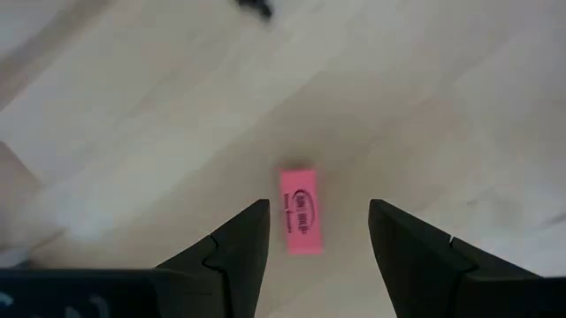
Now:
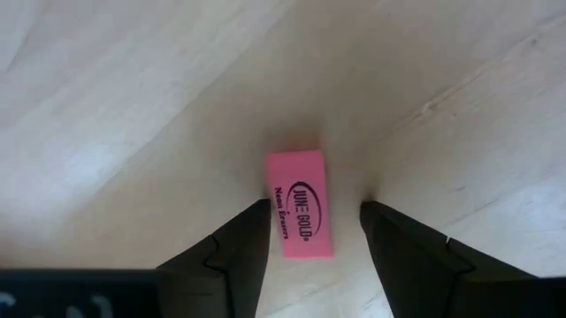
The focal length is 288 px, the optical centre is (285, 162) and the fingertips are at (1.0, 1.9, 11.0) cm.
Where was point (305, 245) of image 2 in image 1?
[303, 238]
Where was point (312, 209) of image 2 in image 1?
[308, 208]
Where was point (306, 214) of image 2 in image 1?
[304, 212]
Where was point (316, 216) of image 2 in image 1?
[310, 214]
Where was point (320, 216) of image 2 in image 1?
[313, 214]
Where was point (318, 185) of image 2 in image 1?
[312, 192]
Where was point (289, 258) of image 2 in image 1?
[291, 250]
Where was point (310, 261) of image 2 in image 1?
[307, 255]
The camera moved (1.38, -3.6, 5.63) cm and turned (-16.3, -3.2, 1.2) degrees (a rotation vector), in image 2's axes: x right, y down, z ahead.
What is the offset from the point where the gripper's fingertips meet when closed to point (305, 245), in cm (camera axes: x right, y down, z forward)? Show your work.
Same point in image 1: (303, 238)
Lens distortion: small
With the camera's turn undone = (303, 238) rotated by (16.3, 3.2, -1.2) degrees = (319, 154)
Shift in y = 154 - 245 = -91 px
Pixels from centre = 154 - 162 = -8 px
Depth = (focal length * move down - pixels from centre * move ahead) / shift = (288 * (-3.6) - (-8) * 5.63) / (-91) = (-1036.8 - (-45.04)) / (-91) = -991.76 / (-91) = 10.9 cm
Right of the camera = (x - centre x) * depth / focal length = (305 - 285) * 10.9 / 288 = 0.8 cm
Down from the camera = (y - centre y) * depth / focal length = (245 - 162) * 10.9 / 288 = 3.1 cm
Offset = (right, down, depth) - fingertips = (0.8, 3.1, 10.9) - (1.0, 1.9, 11.0) = (-0.2, 1.2, -0.1) cm
Would the fingertips close on that exact spot? maybe
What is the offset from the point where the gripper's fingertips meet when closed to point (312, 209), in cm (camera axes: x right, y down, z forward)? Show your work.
Same point in image 1: (308, 208)
Lens distortion: small
With the camera's turn undone = (308, 208) rotated by (16.3, 3.2, -1.2) degrees = (324, 125)
Shift in y = 125 - 209 = -84 px
Pixels from centre = 125 - 162 = -37 px
Depth = (focal length * move down - pixels from centre * move ahead) / shift = (288 * (-3.6) - (-37) * 5.63) / (-84) = (-1036.8 - (-208.31)) / (-84) = -828.49 / (-84) = 9.9 cm
Right of the camera = (x - centre x) * depth / focal length = (312 - 285) * 9.9 / 288 = 0.9 cm
Down from the camera = (y - centre y) * depth / focal length = (209 - 162) * 9.9 / 288 = 1.6 cm
Offset = (right, down, depth) - fingertips = (0.9, 1.6, 9.9) - (1.0, 1.9, 11.0) = (-0.1, -0.3, -1.1) cm
Would the fingertips close on that exact spot? yes
